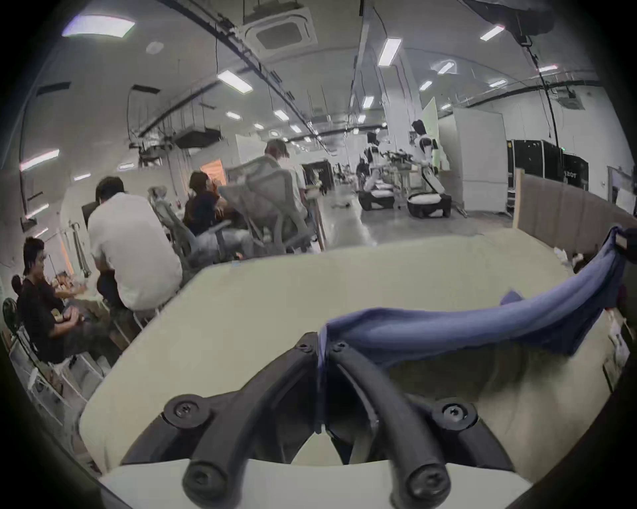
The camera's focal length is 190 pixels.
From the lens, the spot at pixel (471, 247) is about 692 millimeters away.
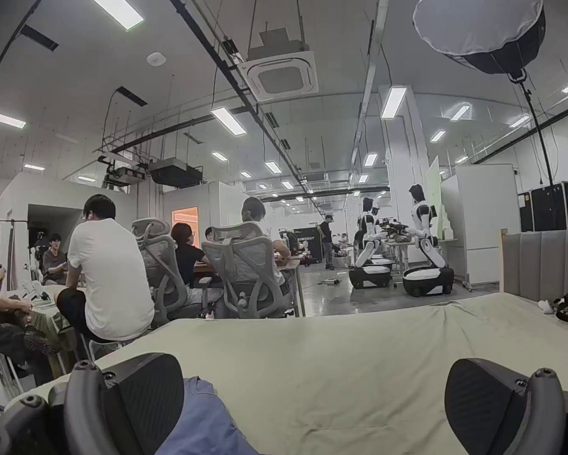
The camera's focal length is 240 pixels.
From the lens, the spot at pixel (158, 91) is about 5230 millimeters away.
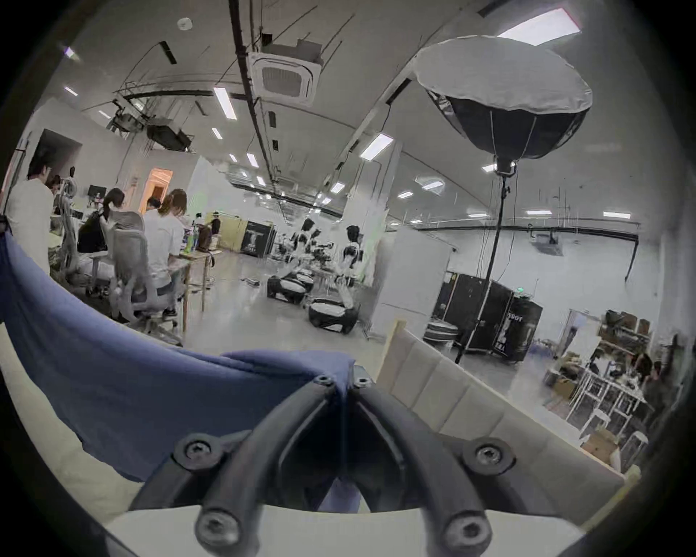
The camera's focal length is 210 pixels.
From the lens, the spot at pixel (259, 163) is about 6347 millimeters away.
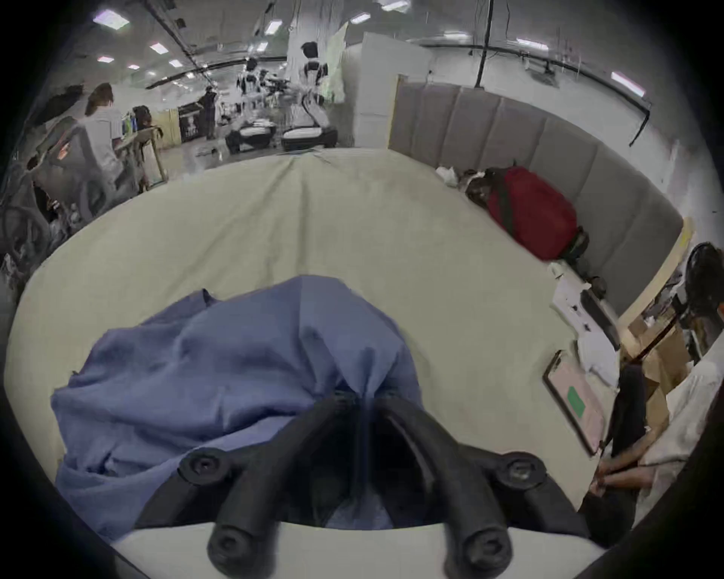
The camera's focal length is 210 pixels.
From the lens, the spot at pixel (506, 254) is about 369 millimeters away.
